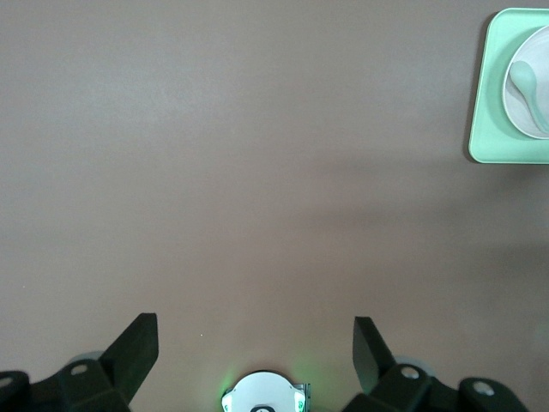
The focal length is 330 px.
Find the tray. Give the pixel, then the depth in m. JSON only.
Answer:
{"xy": [489, 129], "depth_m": 0.625}

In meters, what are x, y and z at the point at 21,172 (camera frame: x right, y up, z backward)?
(-0.476, 0.070, -0.614)

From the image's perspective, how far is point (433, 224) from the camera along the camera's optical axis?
2.204 ft

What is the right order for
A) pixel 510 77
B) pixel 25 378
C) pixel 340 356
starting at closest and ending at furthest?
pixel 25 378
pixel 510 77
pixel 340 356

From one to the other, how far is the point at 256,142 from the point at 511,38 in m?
0.493

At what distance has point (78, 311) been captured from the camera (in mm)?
690

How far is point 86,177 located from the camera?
2.040 feet

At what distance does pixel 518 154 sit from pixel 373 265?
35.2 cm

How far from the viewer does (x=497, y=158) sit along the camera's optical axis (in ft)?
2.099

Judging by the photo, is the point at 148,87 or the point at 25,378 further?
the point at 148,87

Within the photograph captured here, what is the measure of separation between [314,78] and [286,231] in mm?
290

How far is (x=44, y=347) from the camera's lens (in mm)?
708

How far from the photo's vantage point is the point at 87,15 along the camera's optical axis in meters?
0.555

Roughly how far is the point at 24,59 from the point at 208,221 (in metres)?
0.420

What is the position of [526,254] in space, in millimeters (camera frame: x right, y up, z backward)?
(527, -95, -697)

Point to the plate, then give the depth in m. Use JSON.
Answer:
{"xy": [515, 103], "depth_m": 0.612}

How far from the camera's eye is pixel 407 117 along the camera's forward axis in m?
0.617

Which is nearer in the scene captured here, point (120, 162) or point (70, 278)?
point (120, 162)

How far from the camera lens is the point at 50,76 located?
0.576 metres
